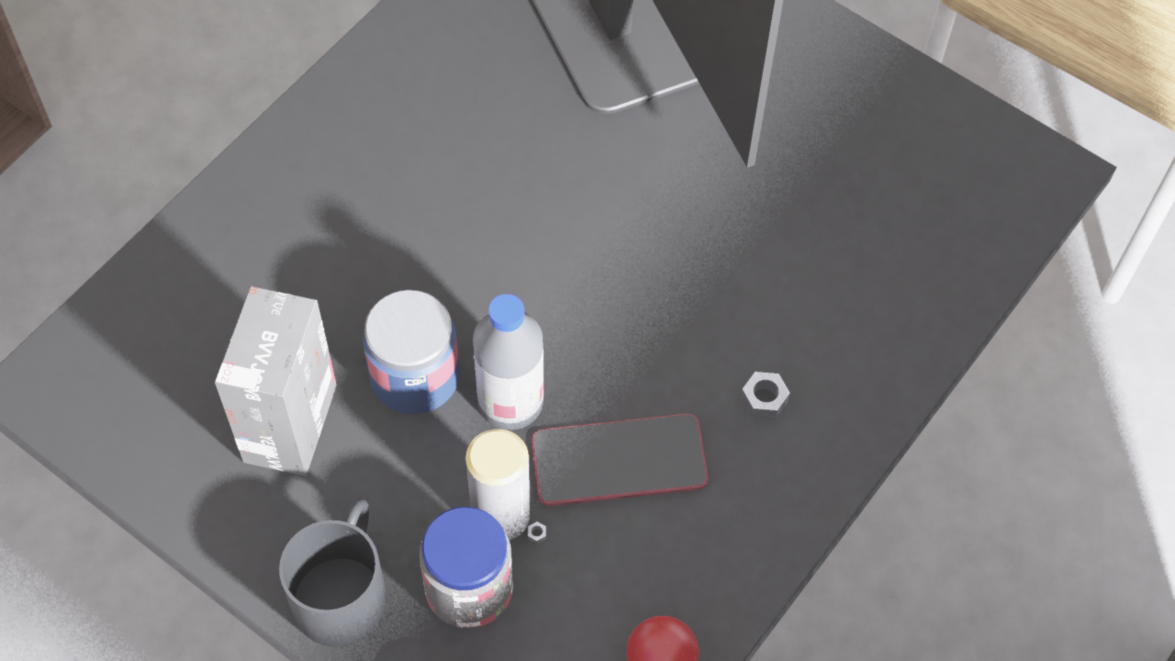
Operator: I want to know how far the phone at (619,459) is from the camera. [cm] No need to be exact. Leave out the unit.
Robot: 169
Operator: Tell me the distance from the viewpoint to the nut at (769,385). [cm] No need to be exact. Leave out the unit.
Robot: 172
Operator: Depth to the mug at (335,579), please. [cm] No need to be exact. Leave out the unit.
Robot: 163
Operator: What's the camera's distance to the spot at (382,328), in cm? No need to be exact. Leave out the unit.
Robot: 164
Operator: Quick one: the spot at (994,176) nearer the lens than the jar at (466,567)? Reply YES or NO.
Robot: NO
Operator: Tell me how much more distant the spot at (241,636) is than the spot at (690,31). [cm] No need to be exact. Leave out the unit.
Robot: 76
Operator: Now determine: the spot at (812,115) or the spot at (722,0), which is farther from the camera?
Robot: spot at (812,115)
Operator: In this picture, how far from the camera is the spot at (406,265), in cm? No need to be exact. Leave out the unit.
Robot: 179
